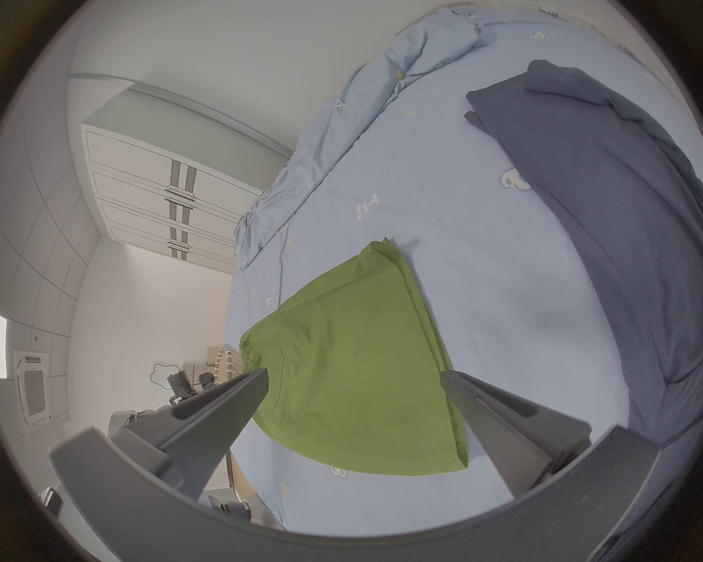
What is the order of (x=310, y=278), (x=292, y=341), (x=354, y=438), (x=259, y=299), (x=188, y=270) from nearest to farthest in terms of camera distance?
(x=354, y=438) → (x=292, y=341) → (x=310, y=278) → (x=259, y=299) → (x=188, y=270)

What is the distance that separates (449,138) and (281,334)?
17.27 inches

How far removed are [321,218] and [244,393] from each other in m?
0.405

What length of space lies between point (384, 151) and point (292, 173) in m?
0.355

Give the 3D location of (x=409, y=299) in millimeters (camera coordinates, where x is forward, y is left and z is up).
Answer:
(202, -64, -20)

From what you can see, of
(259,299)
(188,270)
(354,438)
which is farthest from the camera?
(188,270)

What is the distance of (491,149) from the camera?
163mm

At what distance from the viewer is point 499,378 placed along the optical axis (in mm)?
120

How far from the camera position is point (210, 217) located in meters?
1.276

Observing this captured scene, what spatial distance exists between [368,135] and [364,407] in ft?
1.721

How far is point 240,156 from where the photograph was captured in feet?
3.467

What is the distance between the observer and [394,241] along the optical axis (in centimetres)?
24.5

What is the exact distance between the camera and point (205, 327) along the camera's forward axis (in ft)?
8.550

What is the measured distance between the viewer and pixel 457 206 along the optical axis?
0.615ft

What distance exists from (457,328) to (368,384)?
118 mm

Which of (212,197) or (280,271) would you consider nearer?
(280,271)

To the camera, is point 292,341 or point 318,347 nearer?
point 318,347

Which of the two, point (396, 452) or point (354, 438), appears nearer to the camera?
point (396, 452)

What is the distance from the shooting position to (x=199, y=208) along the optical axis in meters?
1.156

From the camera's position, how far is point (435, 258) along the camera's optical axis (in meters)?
0.195

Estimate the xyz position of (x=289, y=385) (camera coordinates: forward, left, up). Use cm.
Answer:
(30.5, 11.0, -18.6)

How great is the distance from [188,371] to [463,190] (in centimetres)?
368.3

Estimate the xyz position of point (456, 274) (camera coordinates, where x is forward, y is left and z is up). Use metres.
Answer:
(0.174, -0.105, 0.007)
